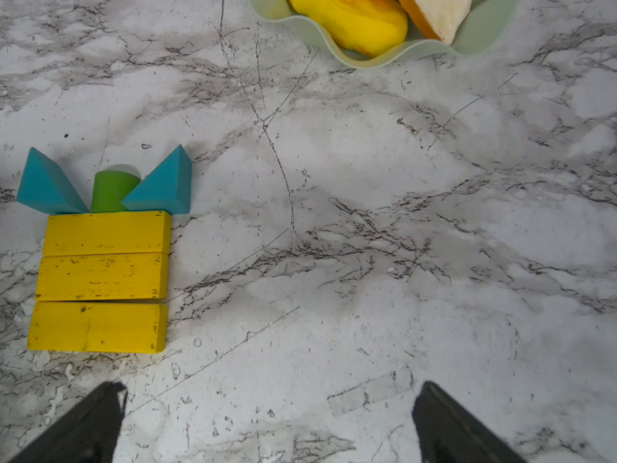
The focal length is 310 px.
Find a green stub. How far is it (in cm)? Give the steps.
Position in the image: (115, 184)
Endpoints: (113, 211), (118, 171)
Apparent span = sqrt((118 - 113)^2 + (211 - 171)^2) = 40 px
Real span: about 3.0 cm
Distance from the camera = focal length * real span / apparent span = 310 * 3.0 / 40 = 23.2 cm
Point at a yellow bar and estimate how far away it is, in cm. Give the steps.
Position in the image: (69, 326)
Endpoints: (30, 325), (165, 328)
Apparent span = sqrt((165 - 30)^2 + (328 - 325)^2) = 135 px
Real span: about 9.5 cm
Distance from the camera = focal length * real span / apparent span = 310 * 9.5 / 135 = 21.8 cm
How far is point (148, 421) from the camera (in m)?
0.206
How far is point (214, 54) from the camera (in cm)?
28.3
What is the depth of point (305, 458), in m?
0.195
